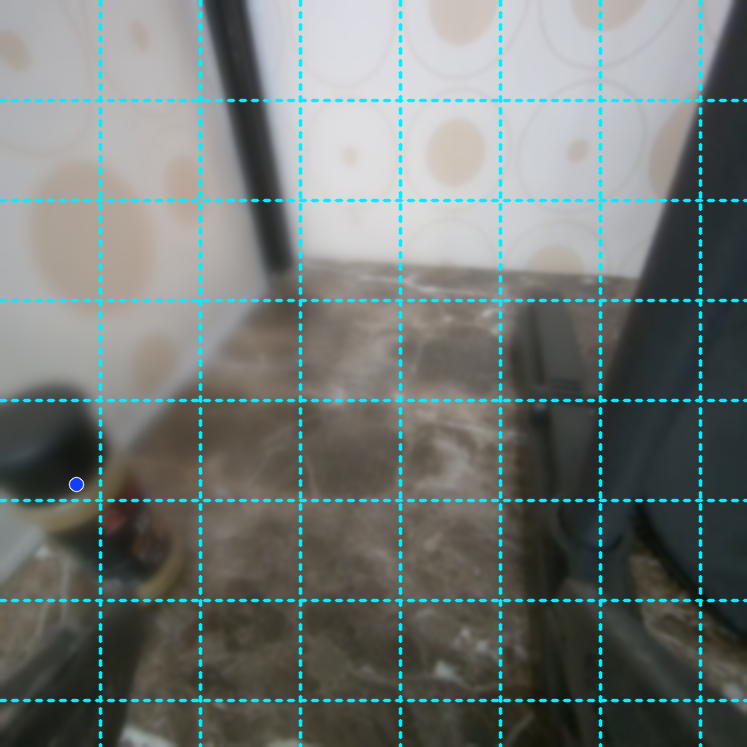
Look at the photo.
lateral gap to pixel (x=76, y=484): left: 105 millimetres
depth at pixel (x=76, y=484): 159 millimetres
